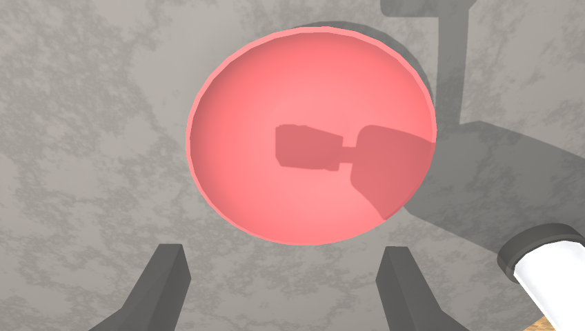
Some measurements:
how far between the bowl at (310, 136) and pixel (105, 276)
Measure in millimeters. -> 315 millimeters
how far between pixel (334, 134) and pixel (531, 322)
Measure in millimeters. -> 468 millimeters
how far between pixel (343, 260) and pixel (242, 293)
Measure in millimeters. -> 144 millimeters
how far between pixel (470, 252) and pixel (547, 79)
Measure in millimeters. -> 209 millimeters
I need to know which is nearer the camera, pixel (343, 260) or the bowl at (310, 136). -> the bowl at (310, 136)
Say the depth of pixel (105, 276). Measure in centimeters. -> 35.2 centimeters
